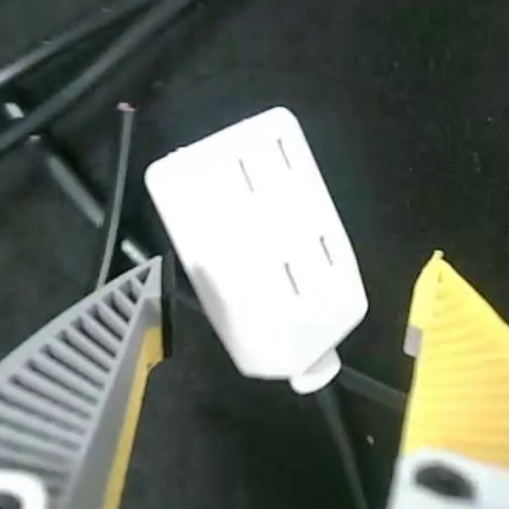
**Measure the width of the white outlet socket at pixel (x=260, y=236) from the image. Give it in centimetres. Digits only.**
3.3

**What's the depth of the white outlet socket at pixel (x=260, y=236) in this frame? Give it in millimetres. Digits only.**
128

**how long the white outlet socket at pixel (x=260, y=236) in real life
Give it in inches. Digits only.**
2.3

